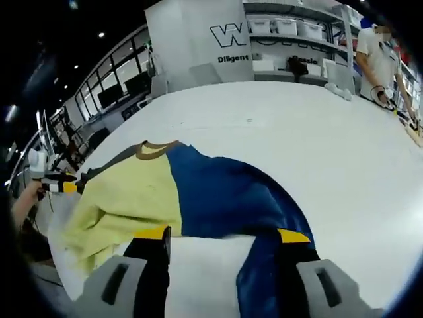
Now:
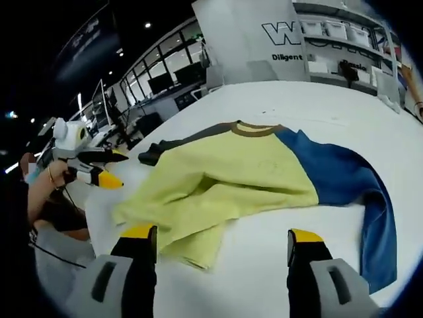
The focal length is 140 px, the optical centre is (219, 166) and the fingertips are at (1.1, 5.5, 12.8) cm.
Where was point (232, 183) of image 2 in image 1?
[114, 214]
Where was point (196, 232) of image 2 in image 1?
[93, 253]
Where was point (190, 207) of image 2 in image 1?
[92, 234]
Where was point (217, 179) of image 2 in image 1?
[106, 210]
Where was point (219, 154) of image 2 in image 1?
[119, 182]
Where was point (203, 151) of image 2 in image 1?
[110, 179]
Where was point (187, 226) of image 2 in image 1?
[88, 249]
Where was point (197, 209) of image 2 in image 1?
[94, 235]
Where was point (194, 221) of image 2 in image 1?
[91, 245]
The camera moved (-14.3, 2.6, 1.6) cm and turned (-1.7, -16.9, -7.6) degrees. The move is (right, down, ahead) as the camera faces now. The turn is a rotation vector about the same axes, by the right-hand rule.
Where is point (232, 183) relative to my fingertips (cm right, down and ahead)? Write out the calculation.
In image 1: (114, 214)
Lens distortion: too large to triangulate
Estimated depth ≈ 20.0 cm
Right of the camera ≈ 1.9 cm
Down from the camera ≈ 2.6 cm
From the fingertips = (right, down, depth) - fingertips = (1.9, 2.6, 20.0) - (1.1, 5.5, 12.8) = (0.8, -2.9, 7.2) cm
Between the fingers? no
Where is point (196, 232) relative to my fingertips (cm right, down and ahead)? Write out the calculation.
In image 1: (93, 253)
Lens distortion: too large to triangulate
Estimated depth ≈ 16.2 cm
Right of the camera ≈ -2.9 cm
Down from the camera ≈ 8.4 cm
From the fingertips = (right, down, depth) - fingertips = (-2.9, 8.4, 16.2) - (1.1, 5.5, 12.8) = (-4.0, 2.9, 3.4) cm
Between the fingers? no
